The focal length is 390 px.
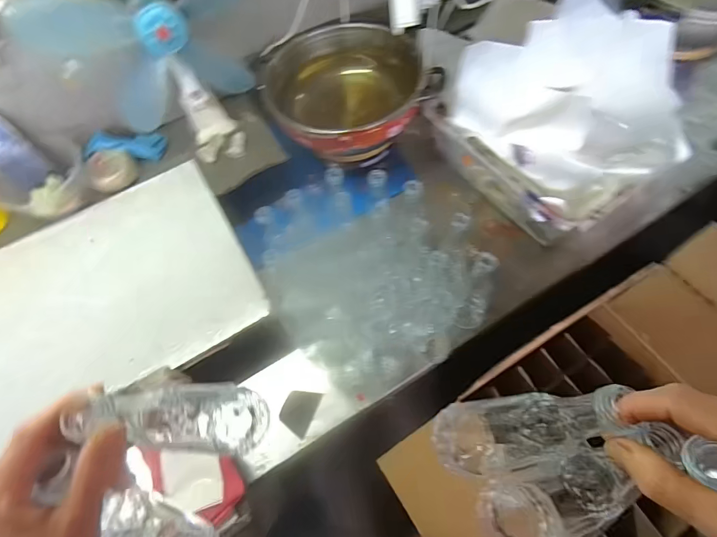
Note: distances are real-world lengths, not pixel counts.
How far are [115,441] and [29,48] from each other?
0.780 metres

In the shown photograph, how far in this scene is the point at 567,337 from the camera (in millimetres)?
855

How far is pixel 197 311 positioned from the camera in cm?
67.8

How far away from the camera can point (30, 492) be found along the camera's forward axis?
21.6 cm

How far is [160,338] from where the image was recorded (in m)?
0.663

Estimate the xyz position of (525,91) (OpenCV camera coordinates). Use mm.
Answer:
(319, -338, 746)

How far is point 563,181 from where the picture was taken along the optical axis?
78.6cm

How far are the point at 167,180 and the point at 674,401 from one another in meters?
0.865

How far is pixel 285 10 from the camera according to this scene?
81.2 centimetres

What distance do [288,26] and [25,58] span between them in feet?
1.576

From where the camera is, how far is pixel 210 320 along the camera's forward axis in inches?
26.70

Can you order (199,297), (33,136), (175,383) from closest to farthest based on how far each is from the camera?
(175,383)
(199,297)
(33,136)

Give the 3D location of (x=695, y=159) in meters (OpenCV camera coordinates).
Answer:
(0.789, -0.256, 0.915)

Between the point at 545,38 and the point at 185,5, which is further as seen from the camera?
the point at 545,38

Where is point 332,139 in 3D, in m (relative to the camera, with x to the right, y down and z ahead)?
(-0.053, -0.261, 0.792)

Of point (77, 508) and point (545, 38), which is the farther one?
point (545, 38)

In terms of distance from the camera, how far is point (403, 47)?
816 mm

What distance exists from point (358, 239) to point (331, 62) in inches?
17.37

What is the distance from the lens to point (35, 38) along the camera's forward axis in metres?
0.668

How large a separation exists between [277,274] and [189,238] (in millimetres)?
177

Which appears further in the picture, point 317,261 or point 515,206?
point 515,206

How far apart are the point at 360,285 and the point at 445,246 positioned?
0.168 m

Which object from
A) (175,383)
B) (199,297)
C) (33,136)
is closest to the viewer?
(175,383)
